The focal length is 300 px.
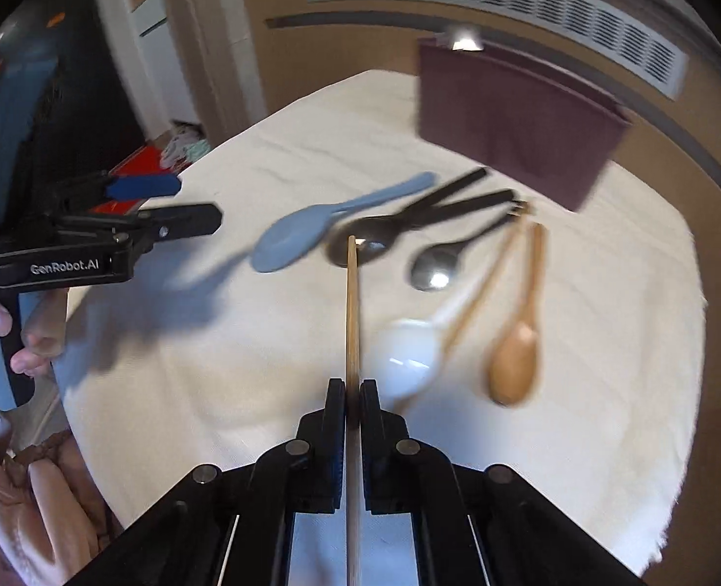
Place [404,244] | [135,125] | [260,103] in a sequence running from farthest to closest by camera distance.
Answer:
1. [135,125]
2. [260,103]
3. [404,244]

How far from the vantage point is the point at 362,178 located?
0.741 feet

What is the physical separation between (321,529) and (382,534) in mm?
27

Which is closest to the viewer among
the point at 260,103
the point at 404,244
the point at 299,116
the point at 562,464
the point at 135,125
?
the point at 562,464

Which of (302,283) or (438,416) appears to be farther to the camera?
(302,283)

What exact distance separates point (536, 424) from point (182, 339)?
0.661 ft

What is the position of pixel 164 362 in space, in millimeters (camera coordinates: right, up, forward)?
(-114, -39, 147)

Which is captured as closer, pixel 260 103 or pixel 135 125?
pixel 260 103

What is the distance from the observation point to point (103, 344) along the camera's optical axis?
0.500ft

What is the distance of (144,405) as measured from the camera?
0.432 ft

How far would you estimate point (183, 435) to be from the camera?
124 mm

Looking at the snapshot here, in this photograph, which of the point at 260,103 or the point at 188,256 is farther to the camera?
the point at 260,103

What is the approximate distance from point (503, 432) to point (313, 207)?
172mm

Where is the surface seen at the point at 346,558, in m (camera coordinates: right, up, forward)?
(-0.005, -0.115, 0.093)

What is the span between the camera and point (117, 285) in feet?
0.592

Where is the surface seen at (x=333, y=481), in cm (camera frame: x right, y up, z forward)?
(-0.7, -4.8, 6.6)

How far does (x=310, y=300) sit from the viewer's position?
16.7 cm

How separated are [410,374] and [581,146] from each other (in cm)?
20.9

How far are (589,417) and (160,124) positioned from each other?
220.1cm

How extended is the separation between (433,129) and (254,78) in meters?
0.587

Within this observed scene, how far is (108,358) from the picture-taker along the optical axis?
0.147 metres

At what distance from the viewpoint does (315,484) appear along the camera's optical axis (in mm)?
65

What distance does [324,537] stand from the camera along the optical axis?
3.92 inches
